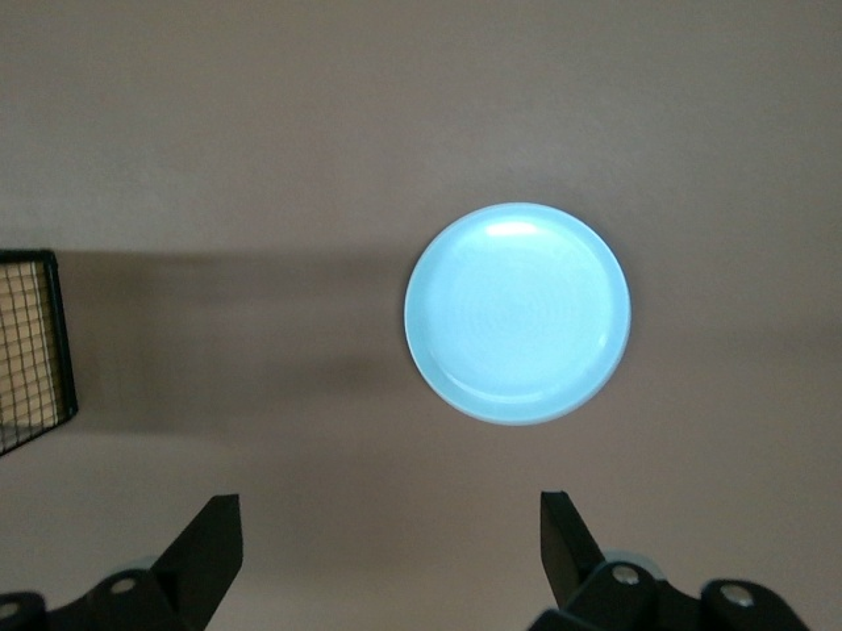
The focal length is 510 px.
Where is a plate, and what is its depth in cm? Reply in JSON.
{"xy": [519, 308], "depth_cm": 43.5}
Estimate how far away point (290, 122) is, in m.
0.42
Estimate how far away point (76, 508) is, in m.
0.50
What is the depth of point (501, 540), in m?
0.48
